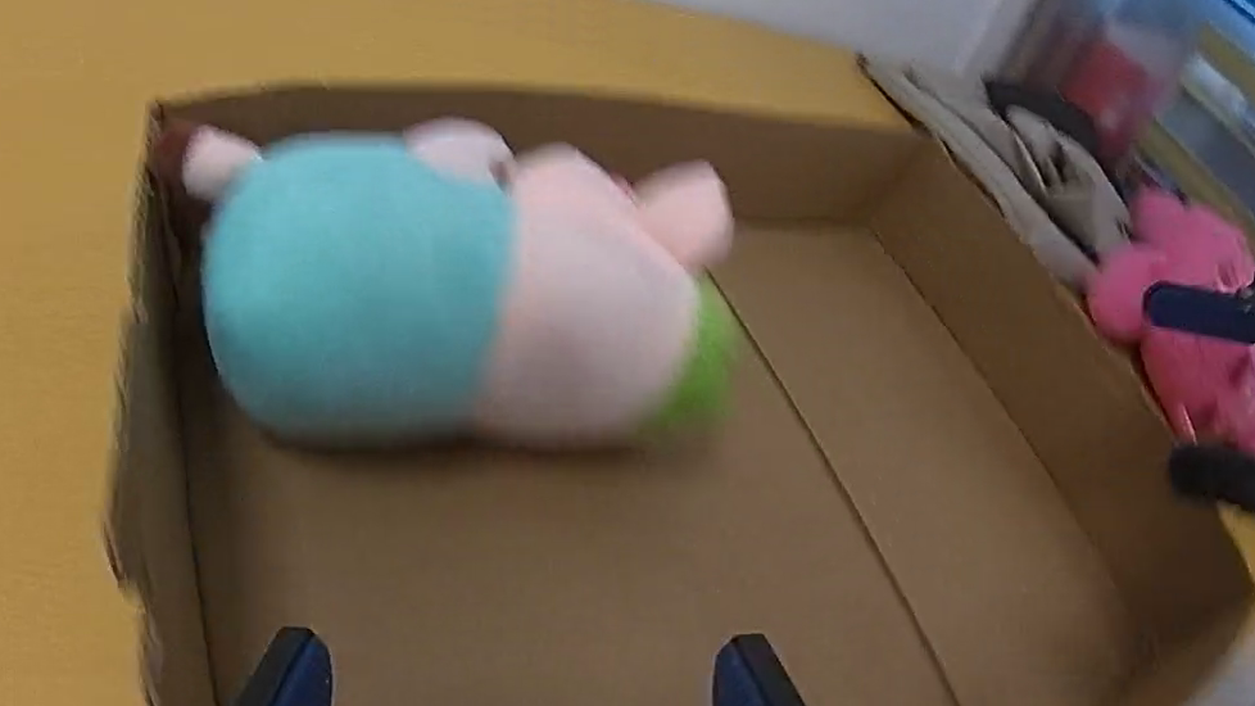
Prompt: Say the plush toy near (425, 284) is blown leftward. Does it drift toward the edge or the middle of the image?
Response: the edge

Prompt: Placing a thin print of this photo face up on a lightbox and looking down, which side would the plush toy appear on: left or right?
Response: left

